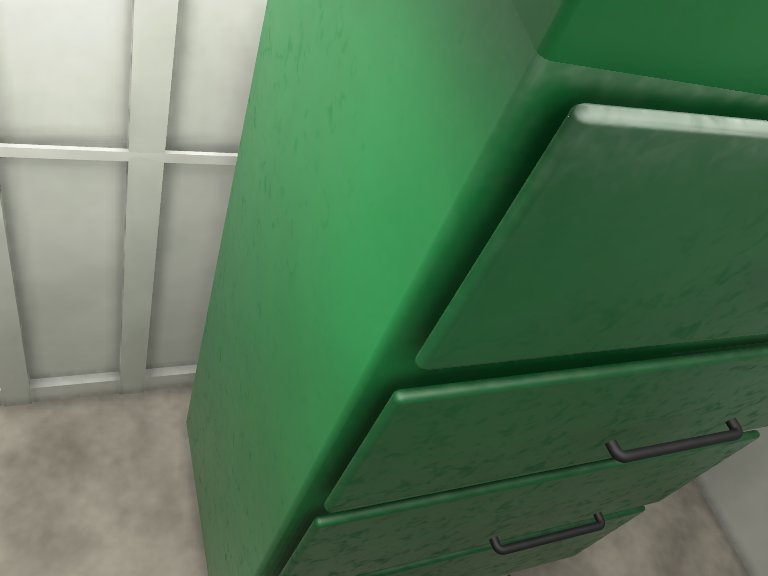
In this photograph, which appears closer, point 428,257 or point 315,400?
point 428,257

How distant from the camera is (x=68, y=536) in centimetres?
175.8

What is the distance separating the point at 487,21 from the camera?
1.657ft

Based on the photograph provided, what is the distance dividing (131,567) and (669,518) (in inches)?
71.63

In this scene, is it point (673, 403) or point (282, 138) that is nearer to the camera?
point (282, 138)

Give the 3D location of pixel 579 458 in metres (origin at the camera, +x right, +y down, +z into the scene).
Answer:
(0.342, 0.298, 1.161)

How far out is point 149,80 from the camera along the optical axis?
1.23m

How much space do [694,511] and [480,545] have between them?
130.1cm

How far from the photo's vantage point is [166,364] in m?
2.06

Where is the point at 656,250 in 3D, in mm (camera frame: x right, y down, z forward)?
(264, -36, 642)

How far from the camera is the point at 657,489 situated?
159.2 centimetres

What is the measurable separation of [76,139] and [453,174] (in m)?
1.04

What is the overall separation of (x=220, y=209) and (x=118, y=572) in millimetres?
993

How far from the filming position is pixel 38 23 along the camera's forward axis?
3.691 feet

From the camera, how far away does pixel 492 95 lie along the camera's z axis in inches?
19.81

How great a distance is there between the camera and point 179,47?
4.052 ft

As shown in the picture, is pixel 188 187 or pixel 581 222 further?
pixel 188 187

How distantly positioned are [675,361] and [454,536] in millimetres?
638

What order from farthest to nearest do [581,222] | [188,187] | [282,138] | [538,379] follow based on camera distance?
[188,187] → [282,138] → [538,379] → [581,222]

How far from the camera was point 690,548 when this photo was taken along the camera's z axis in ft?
7.70

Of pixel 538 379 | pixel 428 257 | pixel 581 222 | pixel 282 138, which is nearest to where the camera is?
pixel 581 222

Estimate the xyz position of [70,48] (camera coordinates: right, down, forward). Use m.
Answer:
(-0.555, -0.424, 1.175)

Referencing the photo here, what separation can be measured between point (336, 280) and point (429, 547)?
78.4 centimetres
